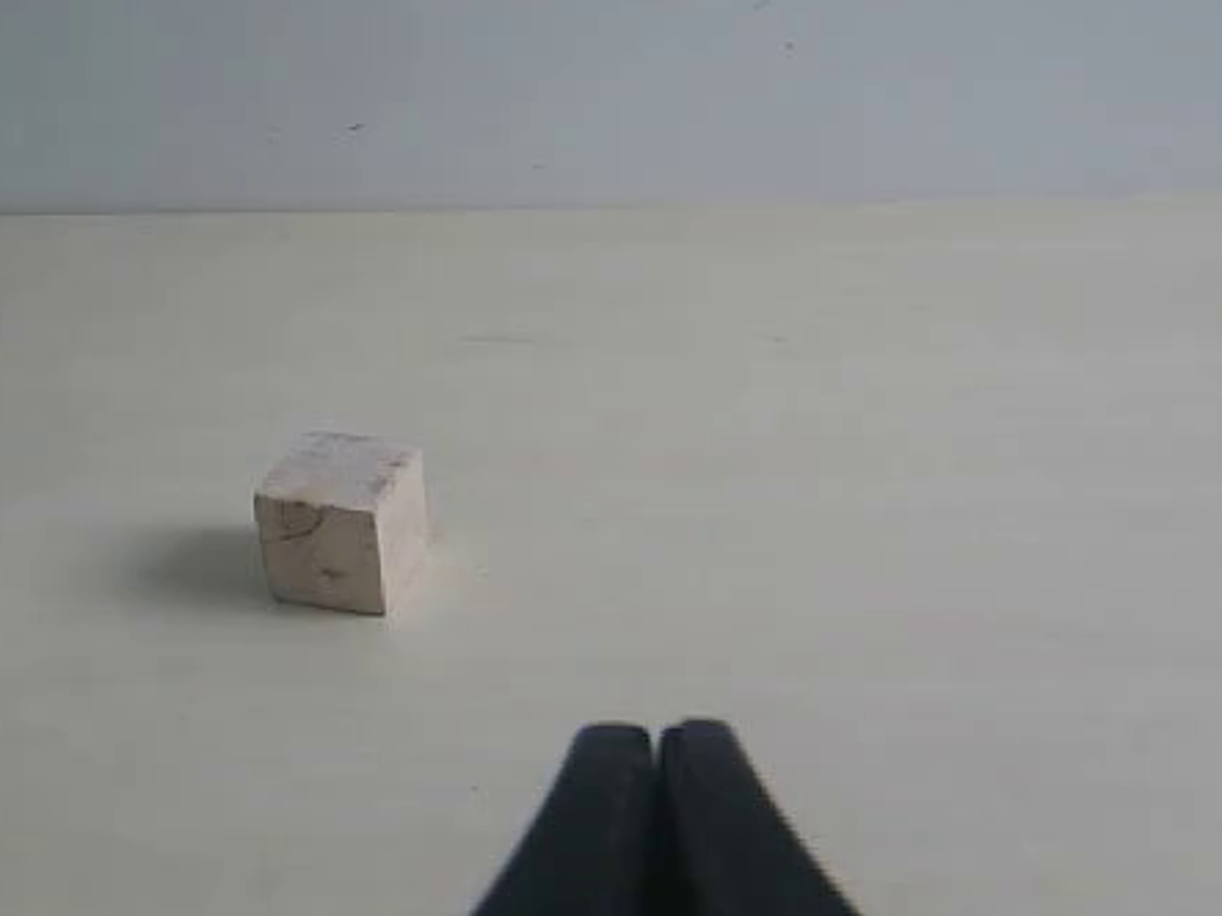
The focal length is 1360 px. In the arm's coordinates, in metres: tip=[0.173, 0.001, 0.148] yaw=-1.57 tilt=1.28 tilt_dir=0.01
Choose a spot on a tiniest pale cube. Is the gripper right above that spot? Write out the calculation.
Tiniest pale cube: pixel (343, 525)
Where the gripper would land: below the image
Error right in the image ≈ -0.087 m
Error up in the image ≈ 0.231 m
Image right, in the arm's axes = (cos(yaw), sin(yaw)) = (cos(-1.57), sin(-1.57)) = (0.001, -1.000)
Image up, in the arm's axes = (-sin(yaw), cos(yaw)) = (1.000, 0.001)
Move = error right * image right + error up * image up = -0.087 * (0.001, -1.000) + 0.231 * (1.000, 0.001) = (0.231, 0.087) m
New position = tip + move = (0.173, 0.001) + (0.231, 0.087) = (0.404, 0.088) m
Length of the move = sqrt(0.231^2 + 0.087^2) = 0.247 m
Lined up (within 0.02 m)? 0.247 >= 0.02, so no
